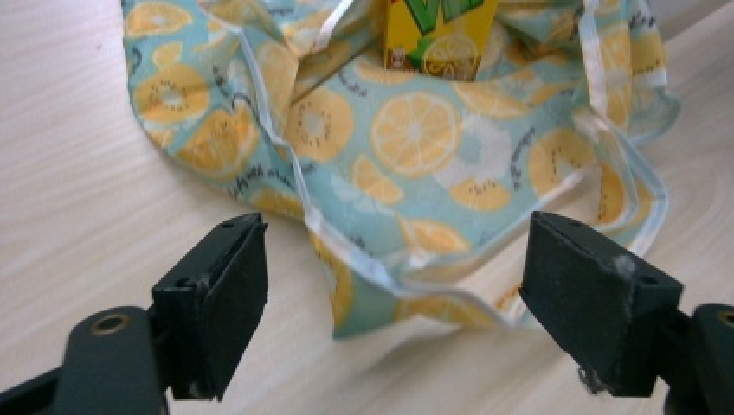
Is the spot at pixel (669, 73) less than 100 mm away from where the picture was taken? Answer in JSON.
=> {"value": false}
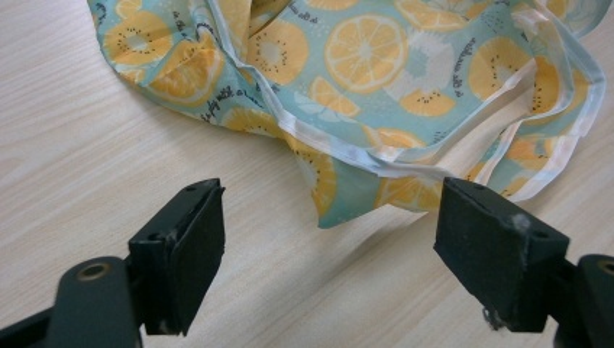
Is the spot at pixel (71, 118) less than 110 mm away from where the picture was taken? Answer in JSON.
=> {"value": false}
